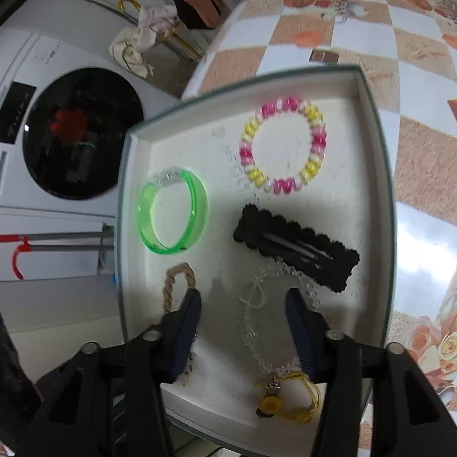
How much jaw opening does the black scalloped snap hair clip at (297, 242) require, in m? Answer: Approximately 0.026 m.
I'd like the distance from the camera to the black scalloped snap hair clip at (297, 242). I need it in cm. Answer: The black scalloped snap hair clip at (297, 242) sits about 12.9 cm away.
